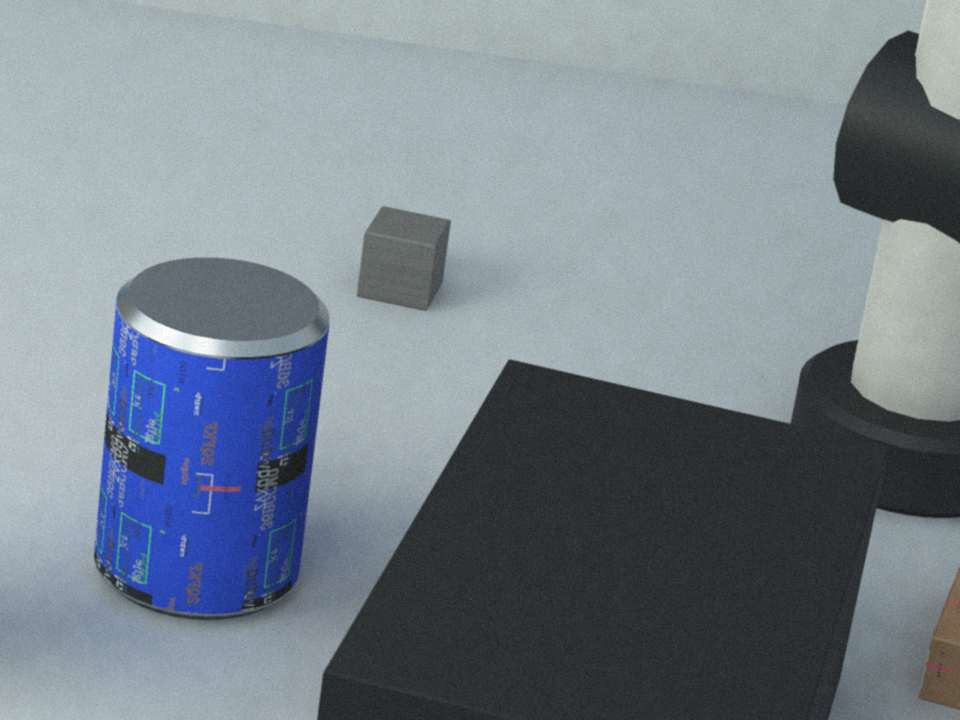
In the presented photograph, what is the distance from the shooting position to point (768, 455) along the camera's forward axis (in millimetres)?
1048

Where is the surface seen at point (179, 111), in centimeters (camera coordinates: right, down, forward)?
(-14.6, -12.1, 150.6)

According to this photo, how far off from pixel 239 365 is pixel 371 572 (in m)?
0.127

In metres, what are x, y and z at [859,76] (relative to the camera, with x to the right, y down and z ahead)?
(0.200, -0.149, 1.628)

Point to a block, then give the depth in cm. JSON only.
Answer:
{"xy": [403, 258], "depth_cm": 133.0}

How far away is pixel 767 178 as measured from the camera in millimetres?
1527

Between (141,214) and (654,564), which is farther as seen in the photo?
(141,214)

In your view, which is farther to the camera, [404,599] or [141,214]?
[141,214]

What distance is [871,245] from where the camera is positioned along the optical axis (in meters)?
1.469

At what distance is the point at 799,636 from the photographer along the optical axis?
94.3 centimetres

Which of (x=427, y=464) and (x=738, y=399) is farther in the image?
(x=738, y=399)

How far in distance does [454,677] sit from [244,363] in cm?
18.5

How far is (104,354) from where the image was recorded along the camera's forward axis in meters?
1.262

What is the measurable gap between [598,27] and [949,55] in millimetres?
473

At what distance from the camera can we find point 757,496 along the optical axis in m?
1.021

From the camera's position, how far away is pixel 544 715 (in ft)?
2.900

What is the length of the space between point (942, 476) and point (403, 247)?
26.0 cm

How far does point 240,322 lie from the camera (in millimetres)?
1053
